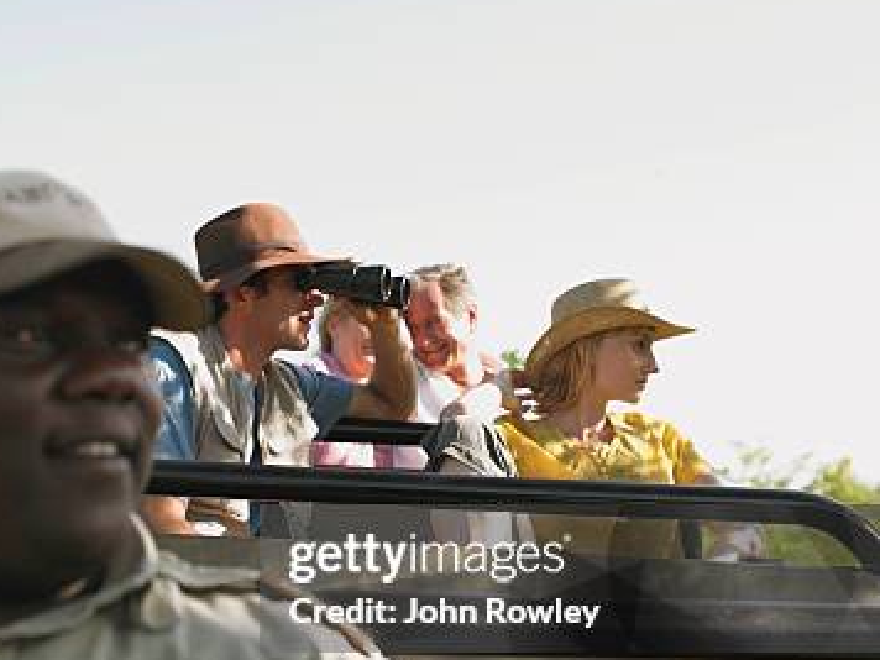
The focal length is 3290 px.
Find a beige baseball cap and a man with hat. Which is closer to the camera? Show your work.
Beige baseball cap: at (6, 248), depth: about 247.6 cm
Man with hat: at (248, 369), depth: about 423.2 cm
Depths: 247.6 < 423.2
Closer: beige baseball cap
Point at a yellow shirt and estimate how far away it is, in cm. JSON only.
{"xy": [606, 458], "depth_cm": 459.0}
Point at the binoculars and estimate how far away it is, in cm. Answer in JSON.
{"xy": [357, 283], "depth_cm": 442.4}
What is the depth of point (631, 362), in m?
4.632
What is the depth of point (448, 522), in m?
3.674
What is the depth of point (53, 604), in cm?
249.5
